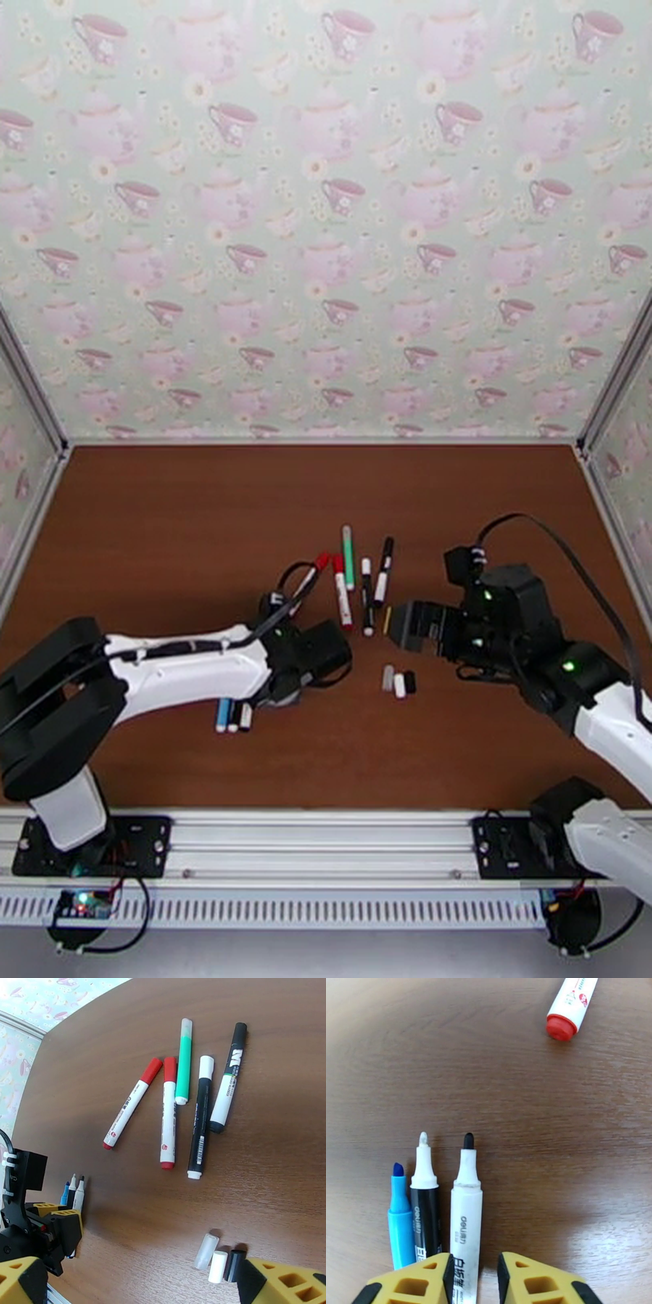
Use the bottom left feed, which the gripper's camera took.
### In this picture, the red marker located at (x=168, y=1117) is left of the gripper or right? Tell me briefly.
The red marker located at (x=168, y=1117)? right.

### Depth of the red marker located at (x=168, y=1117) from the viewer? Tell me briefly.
It's roughly 25.9cm from the lens.

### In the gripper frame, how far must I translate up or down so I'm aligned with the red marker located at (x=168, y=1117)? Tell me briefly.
Offset is 0.7cm up.

